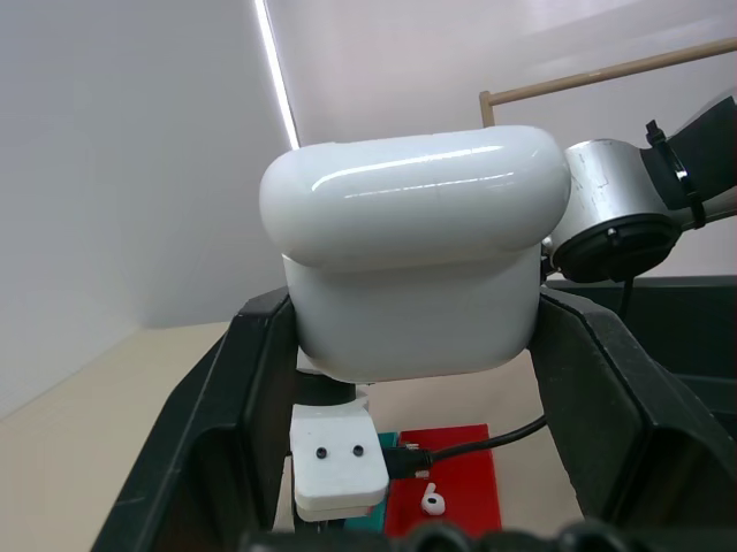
Input: Taking 5 centimeters as the threshold, is the case at (x=415, y=277) beyond it from the camera?
Output: Yes.
Input: I'd like to know which is nearer the camera: the surface at (x=54, y=385) or the surface at (x=569, y=312). Tell me briefly.
Output: The surface at (x=569, y=312), I think.
Input: Could you estimate how far the surface at (x=462, y=265) is from the camera? Roughly is fine. Tell me briefly.
Output: Estimated at 8 centimeters.
Input: Could you estimate how far the surface at (x=453, y=322) is from the camera? Roughly is fine. Tell me briefly.
Output: Around 9 centimeters.
